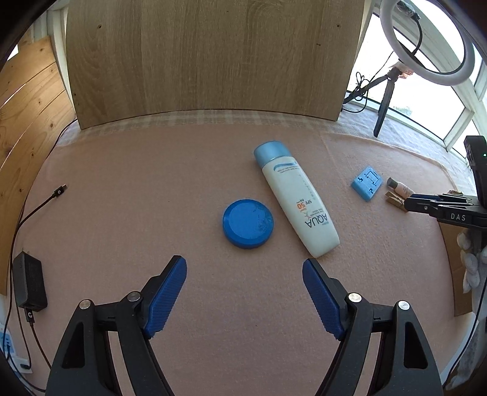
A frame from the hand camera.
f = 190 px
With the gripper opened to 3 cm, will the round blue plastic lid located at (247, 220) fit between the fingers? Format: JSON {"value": false}
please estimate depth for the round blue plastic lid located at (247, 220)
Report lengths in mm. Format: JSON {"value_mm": 181}
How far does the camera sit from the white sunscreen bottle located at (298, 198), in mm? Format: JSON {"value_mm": 186}
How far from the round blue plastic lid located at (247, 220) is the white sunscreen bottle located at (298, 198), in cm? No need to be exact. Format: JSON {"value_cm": 6}
